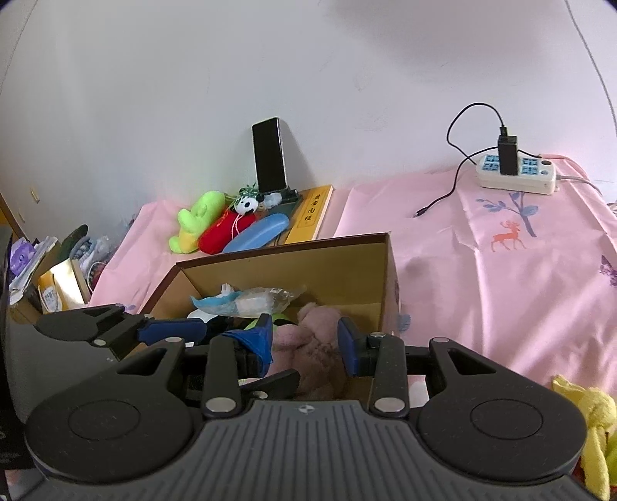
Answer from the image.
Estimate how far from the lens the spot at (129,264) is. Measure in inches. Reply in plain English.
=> The distance from the camera to the spot at (129,264) is 26.2 in.
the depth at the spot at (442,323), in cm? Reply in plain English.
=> Measured from the camera, the spot at (442,323) is 29.7 cm away.
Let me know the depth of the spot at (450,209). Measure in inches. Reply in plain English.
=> The spot at (450,209) appears at a camera distance of 17.7 in.
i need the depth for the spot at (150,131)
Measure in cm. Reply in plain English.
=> The estimated depth of the spot at (150,131) from the camera is 65.8 cm.
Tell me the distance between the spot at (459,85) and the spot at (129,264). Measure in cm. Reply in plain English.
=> Taking depth into account, the spot at (459,85) and the spot at (129,264) are 88.2 cm apart.
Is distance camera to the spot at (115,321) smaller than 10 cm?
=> no
